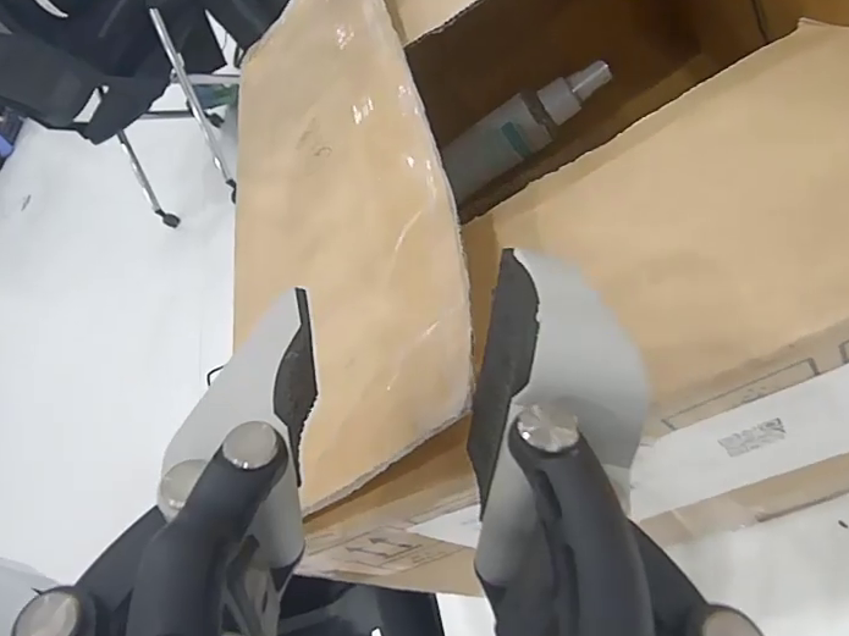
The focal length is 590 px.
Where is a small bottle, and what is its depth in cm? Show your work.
Pixel: (519, 130)
Opposite edges: (509, 99), (543, 148)
Apparent span = √((543 − 509)² + (148 − 99)²) = 60 px
True span ≈ 3.6 cm
Depth = focal length × true span / apparent span = 590 × 3.6 / 60 = 35.4 cm
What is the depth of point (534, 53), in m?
0.34
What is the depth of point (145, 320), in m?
2.04
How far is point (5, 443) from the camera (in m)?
2.32
